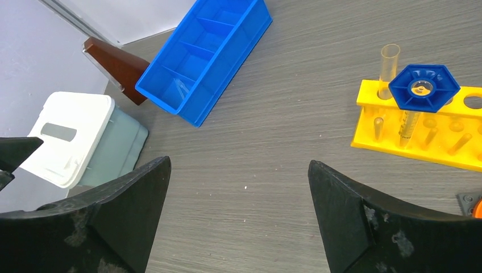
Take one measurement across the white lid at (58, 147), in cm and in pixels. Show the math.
Actual span ≈ 21.1 cm
Edges: (44, 178), (84, 94)
Span in the image = √((84 - 44)² + (178 - 94)²) = 93 px
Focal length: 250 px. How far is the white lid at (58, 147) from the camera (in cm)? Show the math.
Depth = focal length × actual span / span in the image = 250 × 21.1 / 93 = 56.7 cm
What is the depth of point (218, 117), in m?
0.58
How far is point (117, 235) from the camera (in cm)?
8.9
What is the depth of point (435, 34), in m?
0.43
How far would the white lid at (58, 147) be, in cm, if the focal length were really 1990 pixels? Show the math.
Depth = focal length × actual span / span in the image = 1990 × 21.1 / 93 = 451.5 cm
